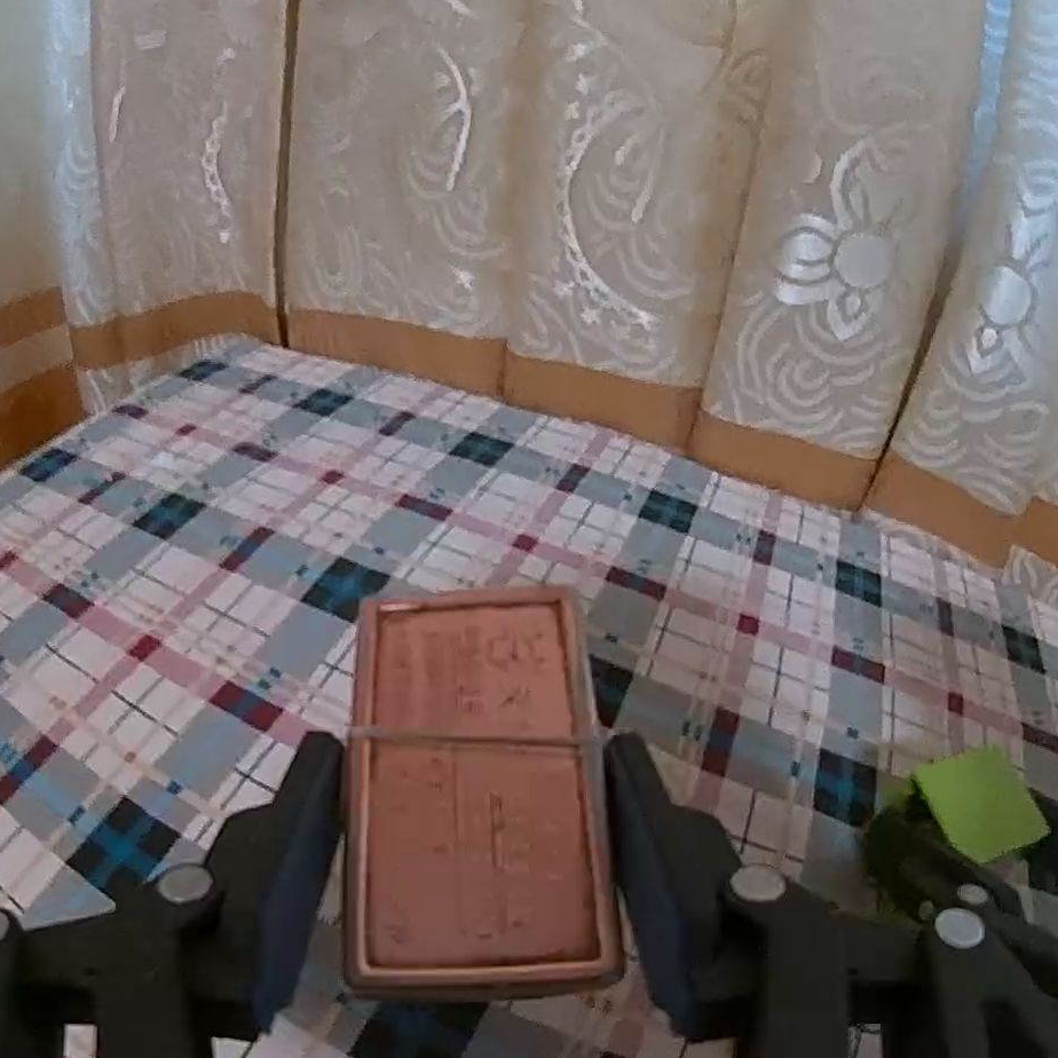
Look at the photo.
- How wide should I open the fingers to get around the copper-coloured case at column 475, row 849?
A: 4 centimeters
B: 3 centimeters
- A: 4 centimeters
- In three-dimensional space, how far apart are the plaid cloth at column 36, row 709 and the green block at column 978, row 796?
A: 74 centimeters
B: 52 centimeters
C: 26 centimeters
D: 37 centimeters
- C: 26 centimeters
